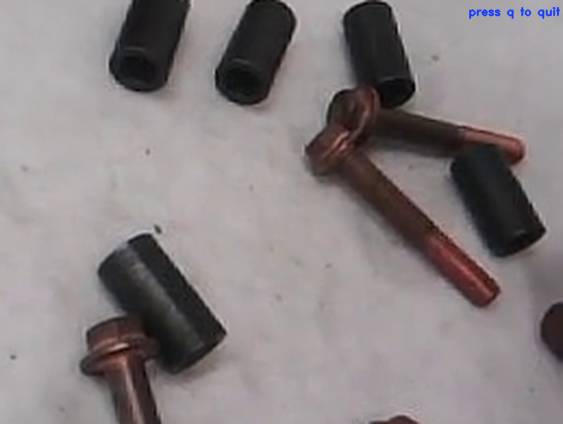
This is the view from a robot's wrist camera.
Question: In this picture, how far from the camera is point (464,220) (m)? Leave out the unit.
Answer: 0.342

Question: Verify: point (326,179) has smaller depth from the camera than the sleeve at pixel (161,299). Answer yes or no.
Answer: no

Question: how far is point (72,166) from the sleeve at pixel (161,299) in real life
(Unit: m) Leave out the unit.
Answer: 0.051

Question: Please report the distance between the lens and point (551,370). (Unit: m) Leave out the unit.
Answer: 0.323

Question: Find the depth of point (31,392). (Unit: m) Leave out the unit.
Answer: 0.253

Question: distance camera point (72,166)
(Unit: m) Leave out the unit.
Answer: 0.292

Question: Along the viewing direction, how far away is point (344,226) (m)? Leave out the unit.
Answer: 0.320

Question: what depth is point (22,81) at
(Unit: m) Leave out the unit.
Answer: 0.300

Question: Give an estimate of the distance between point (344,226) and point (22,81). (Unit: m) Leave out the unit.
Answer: 0.102

